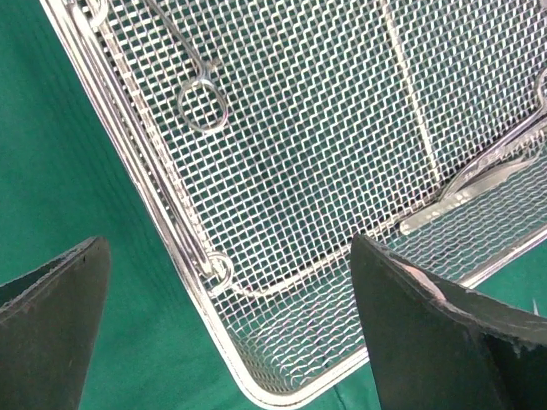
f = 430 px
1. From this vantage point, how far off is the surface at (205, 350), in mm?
244 mm
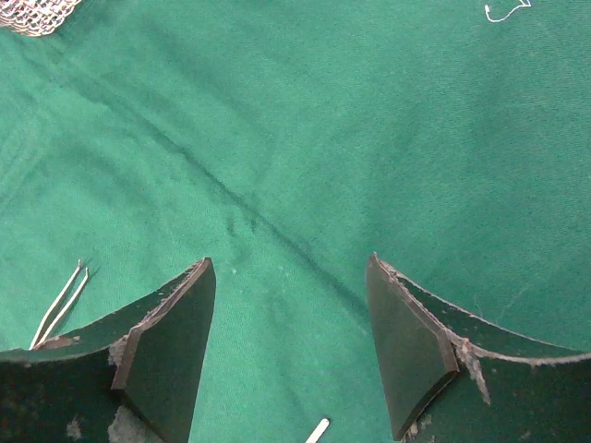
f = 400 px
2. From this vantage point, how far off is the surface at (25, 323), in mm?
274 mm
